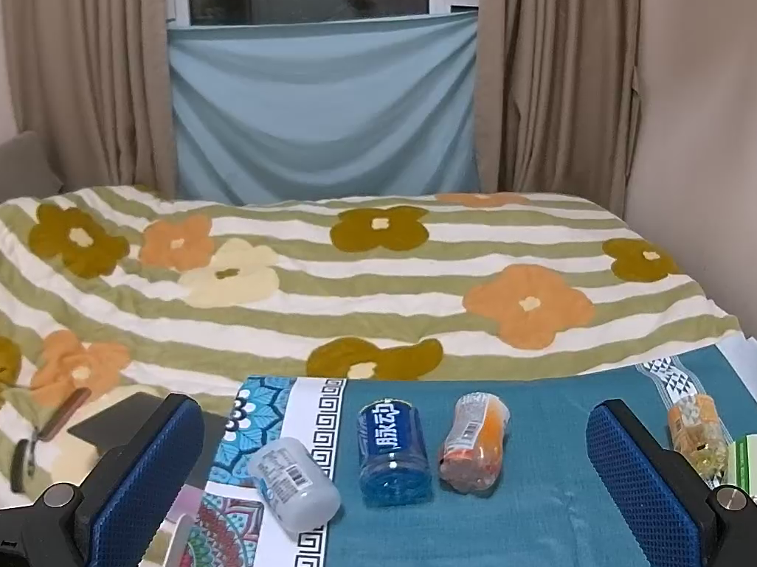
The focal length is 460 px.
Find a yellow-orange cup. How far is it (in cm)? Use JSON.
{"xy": [694, 433], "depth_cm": 36.5}
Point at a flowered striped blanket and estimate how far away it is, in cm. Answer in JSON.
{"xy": [327, 276], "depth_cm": 104.0}
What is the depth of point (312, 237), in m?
1.165
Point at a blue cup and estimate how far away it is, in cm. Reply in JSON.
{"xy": [393, 451], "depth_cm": 37.1}
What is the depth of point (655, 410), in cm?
46.1
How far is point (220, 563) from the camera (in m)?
0.321
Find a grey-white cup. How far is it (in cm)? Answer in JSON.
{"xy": [295, 485], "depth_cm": 34.1}
